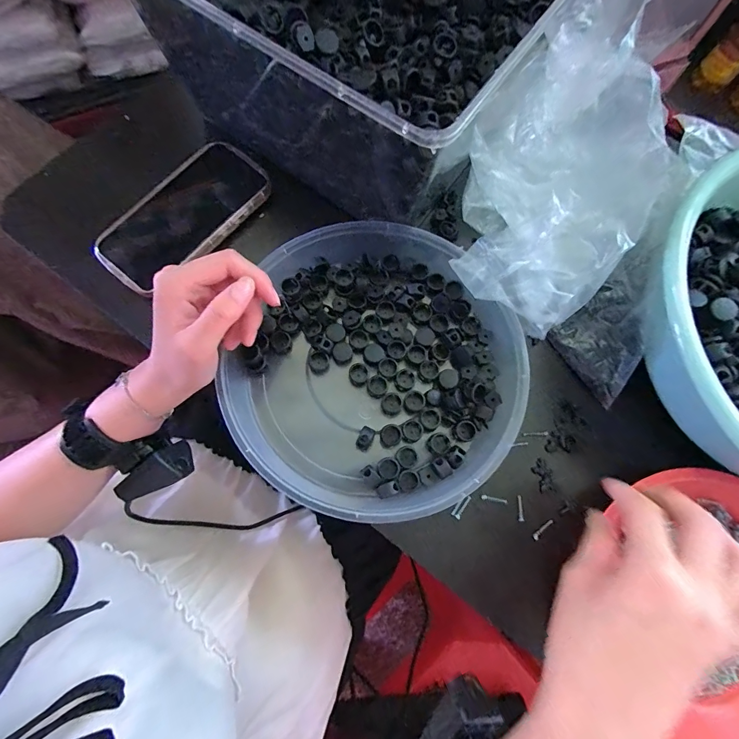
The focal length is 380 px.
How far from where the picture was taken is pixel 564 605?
213mm

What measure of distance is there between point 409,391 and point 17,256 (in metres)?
0.57

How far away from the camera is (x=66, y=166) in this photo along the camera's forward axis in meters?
0.37

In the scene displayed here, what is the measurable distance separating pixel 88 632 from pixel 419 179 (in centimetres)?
35.2

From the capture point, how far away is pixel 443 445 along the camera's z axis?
0.31 m

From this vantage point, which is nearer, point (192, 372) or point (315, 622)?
point (192, 372)

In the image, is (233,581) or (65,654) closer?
(65,654)

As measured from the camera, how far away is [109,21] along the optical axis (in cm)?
63.0

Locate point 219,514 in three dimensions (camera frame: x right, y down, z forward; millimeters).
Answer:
(-176, 170, 450)

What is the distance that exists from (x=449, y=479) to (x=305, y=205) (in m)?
0.28

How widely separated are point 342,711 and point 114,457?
0.47 meters

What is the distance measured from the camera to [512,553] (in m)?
0.30

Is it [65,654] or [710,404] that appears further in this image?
[710,404]

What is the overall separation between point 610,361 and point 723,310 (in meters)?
0.08

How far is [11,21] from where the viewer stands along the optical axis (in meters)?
0.59

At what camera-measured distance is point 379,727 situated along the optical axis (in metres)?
0.50

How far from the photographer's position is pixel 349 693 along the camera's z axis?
1.693 feet

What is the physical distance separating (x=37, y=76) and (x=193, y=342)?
78.3 cm

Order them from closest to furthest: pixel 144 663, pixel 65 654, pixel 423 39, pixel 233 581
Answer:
1. pixel 65 654
2. pixel 144 663
3. pixel 423 39
4. pixel 233 581

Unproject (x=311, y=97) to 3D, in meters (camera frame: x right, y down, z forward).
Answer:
(-0.038, -0.180, 0.254)

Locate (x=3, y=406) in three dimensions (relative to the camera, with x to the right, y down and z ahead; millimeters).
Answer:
(-712, 71, 748)

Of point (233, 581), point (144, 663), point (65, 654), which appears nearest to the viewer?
point (65, 654)

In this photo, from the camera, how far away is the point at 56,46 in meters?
0.63
